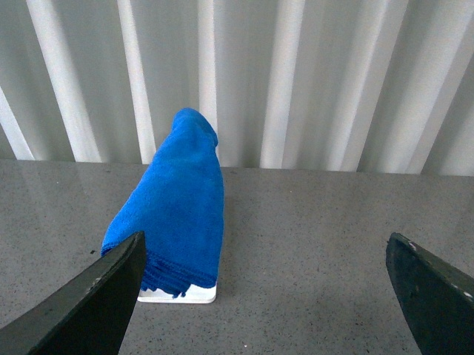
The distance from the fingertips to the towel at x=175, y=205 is 23 cm.
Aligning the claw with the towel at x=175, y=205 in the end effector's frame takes 8 cm to the left and 11 cm down.
